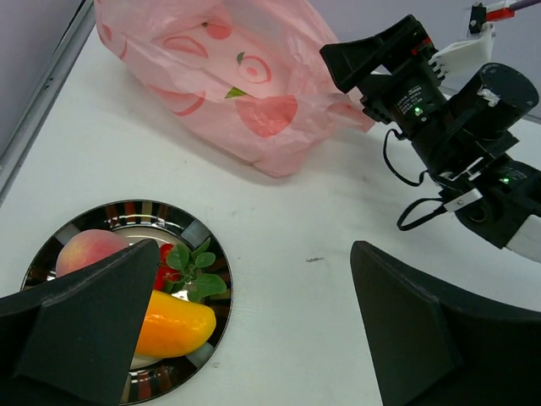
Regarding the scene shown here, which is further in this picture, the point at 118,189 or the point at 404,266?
the point at 118,189

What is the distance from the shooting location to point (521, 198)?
29.6cm

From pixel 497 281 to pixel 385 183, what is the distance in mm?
235

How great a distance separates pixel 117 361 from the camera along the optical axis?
110 mm

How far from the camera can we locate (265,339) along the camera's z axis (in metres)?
0.400

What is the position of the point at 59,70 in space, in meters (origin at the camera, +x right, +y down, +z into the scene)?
(-0.310, -0.205, 0.488)

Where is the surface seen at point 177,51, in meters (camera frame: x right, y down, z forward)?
(-0.149, -0.261, 0.545)

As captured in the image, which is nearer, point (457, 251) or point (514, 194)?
point (514, 194)

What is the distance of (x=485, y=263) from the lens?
0.529m

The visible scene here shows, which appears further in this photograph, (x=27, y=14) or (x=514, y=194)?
(x=27, y=14)

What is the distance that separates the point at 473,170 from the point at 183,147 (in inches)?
14.33

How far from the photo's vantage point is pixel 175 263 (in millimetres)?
378

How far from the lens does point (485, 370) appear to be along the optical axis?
6.0 cm

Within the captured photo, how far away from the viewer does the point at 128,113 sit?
480 mm

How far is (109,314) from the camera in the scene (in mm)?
104

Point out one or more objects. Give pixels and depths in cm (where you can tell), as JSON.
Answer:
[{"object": "yellow-orange mango", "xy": [173, 326], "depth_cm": 32.6}, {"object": "red strawberry", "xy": [164, 253]}, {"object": "dark round plate", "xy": [152, 211], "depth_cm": 40.7}]

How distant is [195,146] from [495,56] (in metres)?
0.596

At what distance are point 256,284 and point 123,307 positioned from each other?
12.56 inches
